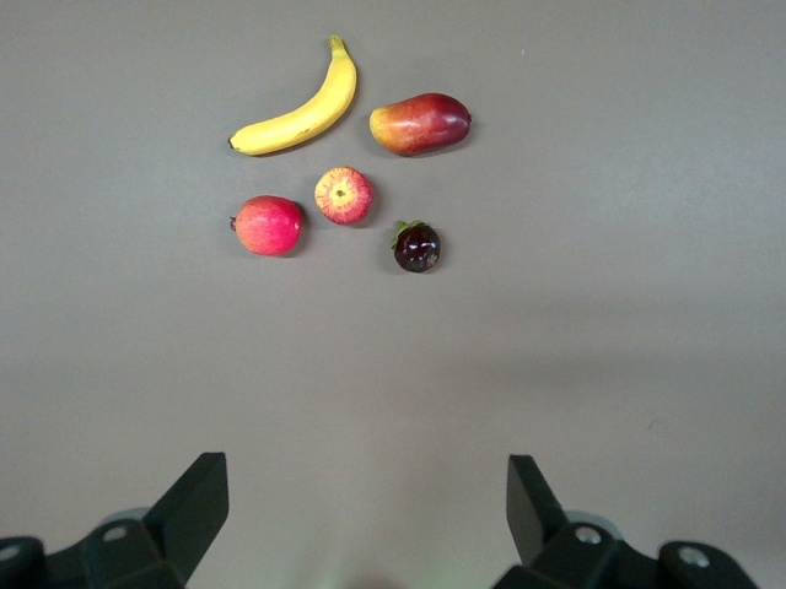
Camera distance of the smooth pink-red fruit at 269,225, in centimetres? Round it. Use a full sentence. The smooth pink-red fruit at 269,225 appears at a camera distance of 57 centimetres.
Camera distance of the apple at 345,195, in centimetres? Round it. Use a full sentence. The apple at 345,195 appears at a camera distance of 57 centimetres.
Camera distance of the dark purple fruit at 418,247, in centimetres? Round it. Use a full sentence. The dark purple fruit at 418,247 appears at a camera distance of 58 centimetres.
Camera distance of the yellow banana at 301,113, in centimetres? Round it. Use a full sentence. The yellow banana at 301,113 appears at a camera distance of 58 centimetres.
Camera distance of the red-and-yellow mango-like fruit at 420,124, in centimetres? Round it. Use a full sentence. The red-and-yellow mango-like fruit at 420,124 appears at a camera distance of 56 centimetres.
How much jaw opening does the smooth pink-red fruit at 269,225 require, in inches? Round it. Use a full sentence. The physical width of the smooth pink-red fruit at 269,225 comes out to 3 inches.
